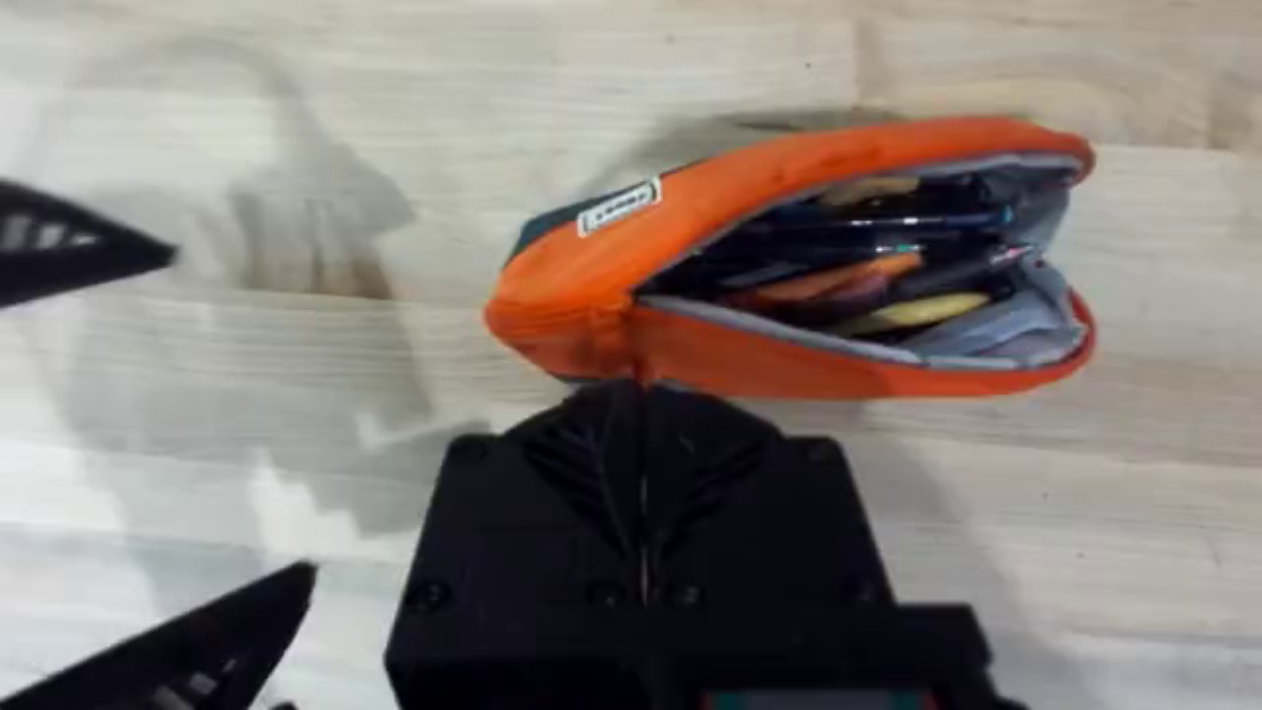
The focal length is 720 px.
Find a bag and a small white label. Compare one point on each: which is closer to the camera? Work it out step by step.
Bag: at (594, 308), depth ≈ 24.1 cm
Small white label: at (641, 196), depth ≈ 28.7 cm
Compare the depths: 24.1 < 28.7
Answer: bag
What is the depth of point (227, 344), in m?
0.360
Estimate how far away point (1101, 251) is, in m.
0.315
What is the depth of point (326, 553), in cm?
37.6
